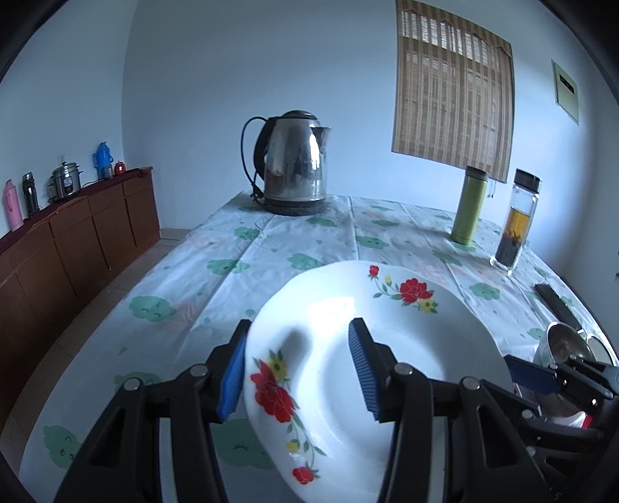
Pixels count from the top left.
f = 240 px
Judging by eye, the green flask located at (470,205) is 431 mm from the camera.
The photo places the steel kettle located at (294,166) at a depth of 511 mm.
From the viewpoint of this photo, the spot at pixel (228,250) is 384 mm away.
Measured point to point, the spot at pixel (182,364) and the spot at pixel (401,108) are 1958 mm apart.
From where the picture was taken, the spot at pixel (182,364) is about 188 mm away.
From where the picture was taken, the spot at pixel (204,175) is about 1832 mm away.
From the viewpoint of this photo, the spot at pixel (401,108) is 1395 mm away.
